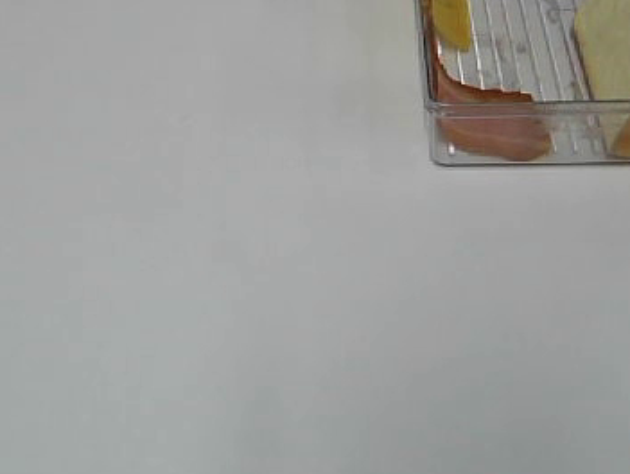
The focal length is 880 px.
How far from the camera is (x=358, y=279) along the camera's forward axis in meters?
0.43

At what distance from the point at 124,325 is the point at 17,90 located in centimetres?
18.1

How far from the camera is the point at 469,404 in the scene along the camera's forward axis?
38.7 cm

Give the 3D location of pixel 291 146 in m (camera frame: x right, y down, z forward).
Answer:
(-0.013, -0.050, 0.483)

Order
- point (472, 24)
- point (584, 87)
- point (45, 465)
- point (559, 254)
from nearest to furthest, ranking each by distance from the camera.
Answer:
point (45, 465) → point (559, 254) → point (584, 87) → point (472, 24)

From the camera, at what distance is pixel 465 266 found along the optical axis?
0.43 metres

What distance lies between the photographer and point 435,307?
1.369ft

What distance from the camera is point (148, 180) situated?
469mm

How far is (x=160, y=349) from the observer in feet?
1.33

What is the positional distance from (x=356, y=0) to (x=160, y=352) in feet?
0.90

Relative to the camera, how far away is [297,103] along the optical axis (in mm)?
504

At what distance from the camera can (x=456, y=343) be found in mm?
405

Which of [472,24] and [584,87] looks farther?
[472,24]

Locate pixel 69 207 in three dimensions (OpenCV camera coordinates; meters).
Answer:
(-0.127, -0.015, 0.458)

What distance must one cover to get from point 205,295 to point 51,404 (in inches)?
3.31

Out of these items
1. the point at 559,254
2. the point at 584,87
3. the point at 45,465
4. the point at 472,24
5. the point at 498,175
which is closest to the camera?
the point at 45,465

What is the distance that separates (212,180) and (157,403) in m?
0.13

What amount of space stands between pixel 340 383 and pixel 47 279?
5.98 inches

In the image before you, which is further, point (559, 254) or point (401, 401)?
point (559, 254)

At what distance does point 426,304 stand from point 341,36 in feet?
0.65

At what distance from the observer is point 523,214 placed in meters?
0.45

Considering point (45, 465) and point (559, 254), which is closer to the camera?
point (45, 465)

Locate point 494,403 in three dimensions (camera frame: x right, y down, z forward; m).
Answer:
(0.077, 0.072, 0.387)
